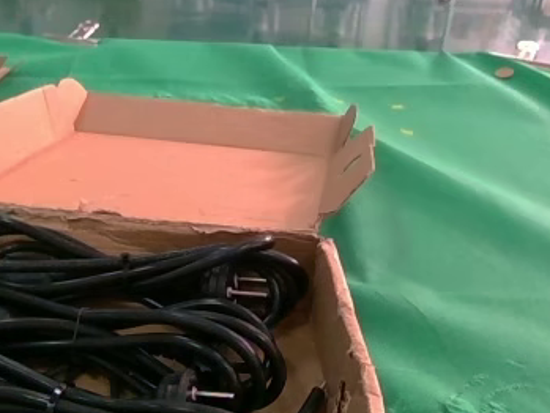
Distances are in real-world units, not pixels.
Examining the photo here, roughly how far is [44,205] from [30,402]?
16.5 centimetres

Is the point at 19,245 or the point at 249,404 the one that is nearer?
the point at 249,404

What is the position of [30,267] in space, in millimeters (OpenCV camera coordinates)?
(-128, 32, 314)

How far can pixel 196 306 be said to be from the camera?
0.299 metres

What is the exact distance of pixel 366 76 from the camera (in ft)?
2.093

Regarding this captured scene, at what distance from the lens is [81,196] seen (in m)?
0.407

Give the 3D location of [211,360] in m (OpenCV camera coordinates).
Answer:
(-0.029, 0.070, 0.280)

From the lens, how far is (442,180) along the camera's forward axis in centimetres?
47.3

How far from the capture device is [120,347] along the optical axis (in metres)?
0.285

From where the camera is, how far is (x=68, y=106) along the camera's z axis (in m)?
0.510

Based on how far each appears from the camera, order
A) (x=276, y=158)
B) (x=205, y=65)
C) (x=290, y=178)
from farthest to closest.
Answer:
(x=205, y=65) > (x=276, y=158) > (x=290, y=178)

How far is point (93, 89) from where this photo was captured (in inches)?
23.12

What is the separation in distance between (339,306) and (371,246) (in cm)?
11.8

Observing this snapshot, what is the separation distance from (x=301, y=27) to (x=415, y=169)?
2389 millimetres

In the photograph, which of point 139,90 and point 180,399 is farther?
point 139,90

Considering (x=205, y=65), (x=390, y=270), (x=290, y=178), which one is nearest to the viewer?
(x=390, y=270)

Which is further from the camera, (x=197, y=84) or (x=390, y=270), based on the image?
(x=197, y=84)

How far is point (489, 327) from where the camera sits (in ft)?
1.137

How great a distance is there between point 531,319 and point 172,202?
0.226 meters

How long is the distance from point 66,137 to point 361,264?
0.269 meters

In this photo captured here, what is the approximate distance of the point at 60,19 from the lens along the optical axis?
2770 mm

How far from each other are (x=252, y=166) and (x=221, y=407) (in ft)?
0.743

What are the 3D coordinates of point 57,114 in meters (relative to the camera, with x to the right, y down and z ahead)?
(-0.179, -0.076, 0.493)
